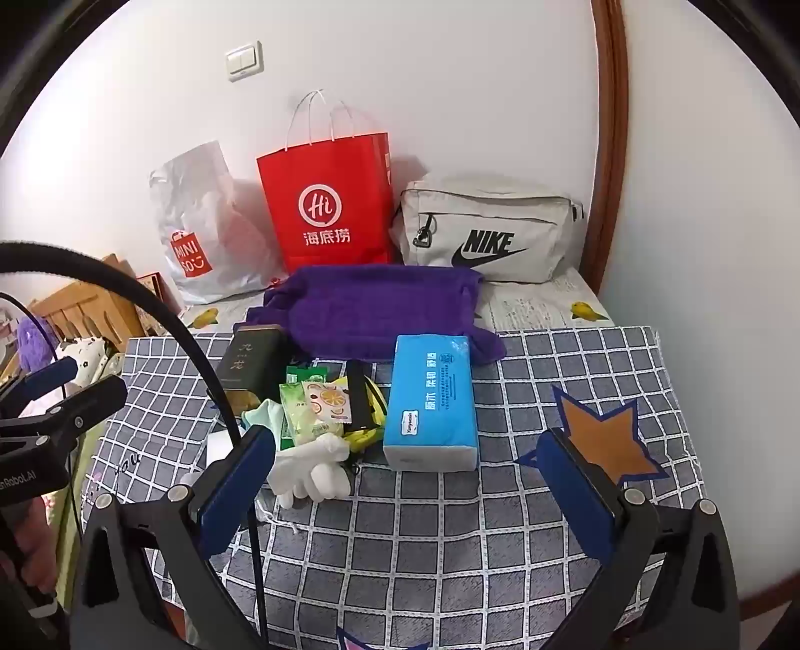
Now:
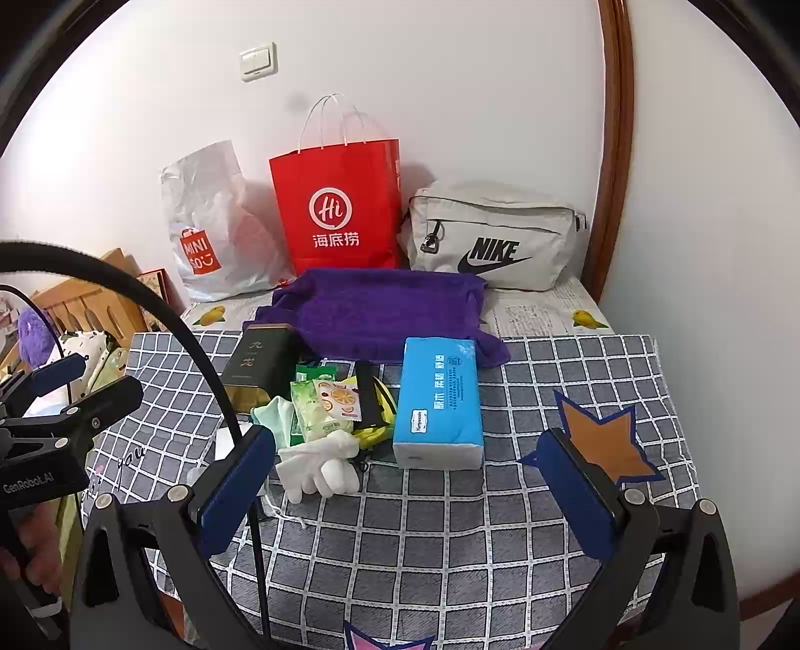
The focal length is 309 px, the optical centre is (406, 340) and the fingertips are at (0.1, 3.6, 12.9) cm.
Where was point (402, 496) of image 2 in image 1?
[395, 500]
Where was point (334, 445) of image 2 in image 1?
[323, 448]
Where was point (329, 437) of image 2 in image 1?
[318, 441]
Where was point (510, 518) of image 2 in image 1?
[506, 521]
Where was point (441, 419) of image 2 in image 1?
[432, 420]
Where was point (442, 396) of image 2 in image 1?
[433, 395]
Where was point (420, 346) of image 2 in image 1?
[412, 344]
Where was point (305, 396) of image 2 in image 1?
[293, 399]
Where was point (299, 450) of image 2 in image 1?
[288, 455]
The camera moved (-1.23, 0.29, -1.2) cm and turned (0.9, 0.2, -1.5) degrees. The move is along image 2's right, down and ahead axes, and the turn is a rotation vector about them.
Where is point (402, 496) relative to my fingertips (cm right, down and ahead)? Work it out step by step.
Match in image 1: (395, 500)
Lens distortion: too large to triangulate
Estimated depth ≈ 28.8 cm
Right of the camera ≈ -0.4 cm
Down from the camera ≈ 16.0 cm
From the fingertips = (right, down, depth) - fingertips = (-0.4, 16.0, 28.8) - (0.1, 3.6, 12.9) = (-0.5, 12.4, 15.9) cm
Is that point where the fingertips would close? no
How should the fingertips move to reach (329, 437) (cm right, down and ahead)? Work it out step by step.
Match in image 1: (318, 441)
Lens distortion: too large to triangulate
Estimated depth ≈ 28.7 cm
Right of the camera ≈ -7.5 cm
Down from the camera ≈ 9.6 cm
From the fingertips = (right, down, depth) - fingertips = (-7.5, 9.6, 28.7) - (0.1, 3.6, 12.9) = (-7.6, 6.0, 15.8) cm
Is that point where the fingertips would close? no
